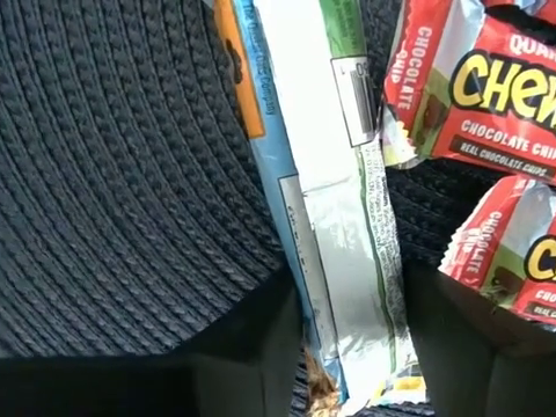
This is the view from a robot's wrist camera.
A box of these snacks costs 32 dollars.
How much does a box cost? A box costs 32 dollars.
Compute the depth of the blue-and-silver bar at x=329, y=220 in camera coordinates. I'd estimate 8.8 centimetres.
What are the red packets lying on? The red packets are lying on a dark ribbed surface.
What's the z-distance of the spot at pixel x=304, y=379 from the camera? Roughly 10.9 centimetres.
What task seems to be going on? Picking up wrapped snacks
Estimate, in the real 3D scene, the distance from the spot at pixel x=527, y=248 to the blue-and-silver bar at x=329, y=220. It's about 5.0 centimetres.
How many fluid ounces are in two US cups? 16 fluid ounces
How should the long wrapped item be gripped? Gently, without crushing it
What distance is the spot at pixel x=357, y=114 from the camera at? Depth: 8.5 centimetres.
